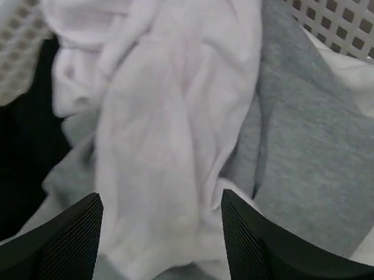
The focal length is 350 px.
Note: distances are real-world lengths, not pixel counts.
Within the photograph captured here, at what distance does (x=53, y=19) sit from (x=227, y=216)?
0.173 m

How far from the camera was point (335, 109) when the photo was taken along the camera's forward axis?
0.596 feet

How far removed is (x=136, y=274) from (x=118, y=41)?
0.441 ft

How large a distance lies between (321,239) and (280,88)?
0.083 m

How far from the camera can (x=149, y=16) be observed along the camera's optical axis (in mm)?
189

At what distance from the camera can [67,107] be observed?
0.757 ft

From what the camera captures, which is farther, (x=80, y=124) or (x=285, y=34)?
(x=80, y=124)

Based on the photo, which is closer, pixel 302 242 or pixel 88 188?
pixel 302 242

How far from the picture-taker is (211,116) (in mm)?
179

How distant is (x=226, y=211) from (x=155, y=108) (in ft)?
0.220

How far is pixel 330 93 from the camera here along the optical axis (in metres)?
0.182

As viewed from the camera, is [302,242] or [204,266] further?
[204,266]

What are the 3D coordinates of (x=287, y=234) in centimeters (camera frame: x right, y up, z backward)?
(2.8, -2.6, -9.6)

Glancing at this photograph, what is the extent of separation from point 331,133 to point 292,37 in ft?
0.174

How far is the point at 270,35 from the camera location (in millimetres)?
174

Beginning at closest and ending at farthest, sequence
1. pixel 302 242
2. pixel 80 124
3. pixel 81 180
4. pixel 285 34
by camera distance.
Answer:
pixel 302 242
pixel 285 34
pixel 81 180
pixel 80 124

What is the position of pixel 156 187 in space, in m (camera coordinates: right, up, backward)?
(-0.016, -0.025, -0.183)

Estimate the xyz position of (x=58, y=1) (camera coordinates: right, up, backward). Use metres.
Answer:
(-0.081, 0.087, -0.216)

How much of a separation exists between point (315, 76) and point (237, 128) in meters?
0.047

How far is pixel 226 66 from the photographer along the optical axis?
0.171 metres

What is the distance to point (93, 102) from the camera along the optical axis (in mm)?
223

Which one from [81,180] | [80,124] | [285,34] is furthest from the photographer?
[80,124]

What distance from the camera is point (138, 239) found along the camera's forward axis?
180 millimetres
